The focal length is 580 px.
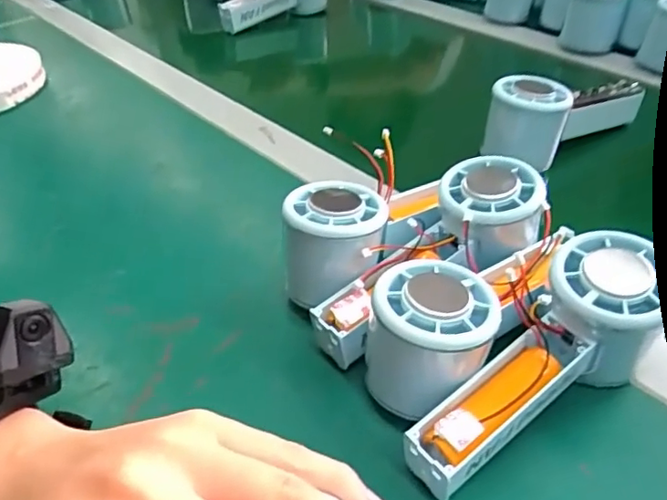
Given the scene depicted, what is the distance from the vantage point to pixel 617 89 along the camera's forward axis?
1.558 feet

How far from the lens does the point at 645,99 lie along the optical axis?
1.633 feet

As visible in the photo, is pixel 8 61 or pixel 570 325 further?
pixel 8 61

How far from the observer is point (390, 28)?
2.714ft

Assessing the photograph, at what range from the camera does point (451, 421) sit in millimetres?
247

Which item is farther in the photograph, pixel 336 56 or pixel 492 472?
pixel 336 56

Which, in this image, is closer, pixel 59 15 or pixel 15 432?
pixel 15 432

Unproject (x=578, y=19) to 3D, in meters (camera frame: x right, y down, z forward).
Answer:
(0.253, -0.239, 0.605)

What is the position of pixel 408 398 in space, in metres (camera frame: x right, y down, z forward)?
(0.035, 0.069, 0.272)

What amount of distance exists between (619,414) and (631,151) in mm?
313

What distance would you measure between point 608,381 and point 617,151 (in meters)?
0.292

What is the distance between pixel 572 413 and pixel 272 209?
30.3 cm

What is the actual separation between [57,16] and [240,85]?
0.851 feet

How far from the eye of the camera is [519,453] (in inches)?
10.46

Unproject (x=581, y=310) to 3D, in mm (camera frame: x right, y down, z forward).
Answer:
(111, 27, 262)

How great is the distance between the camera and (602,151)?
1.652ft

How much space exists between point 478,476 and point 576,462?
0.150 ft

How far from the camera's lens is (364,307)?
30.2cm

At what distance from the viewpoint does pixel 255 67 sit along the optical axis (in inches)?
29.21

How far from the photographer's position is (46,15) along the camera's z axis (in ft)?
2.552

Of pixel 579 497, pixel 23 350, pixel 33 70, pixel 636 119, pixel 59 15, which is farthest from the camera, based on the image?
pixel 59 15

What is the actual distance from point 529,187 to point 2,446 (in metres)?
0.273

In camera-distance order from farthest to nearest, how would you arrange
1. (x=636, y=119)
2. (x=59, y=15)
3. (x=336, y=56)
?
(x=336, y=56) > (x=59, y=15) > (x=636, y=119)
